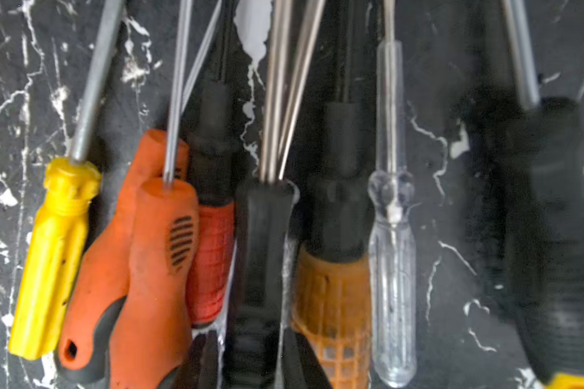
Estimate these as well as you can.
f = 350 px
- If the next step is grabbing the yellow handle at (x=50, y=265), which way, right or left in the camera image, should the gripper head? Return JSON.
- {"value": "left"}
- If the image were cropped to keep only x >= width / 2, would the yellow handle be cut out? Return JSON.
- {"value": "yes"}
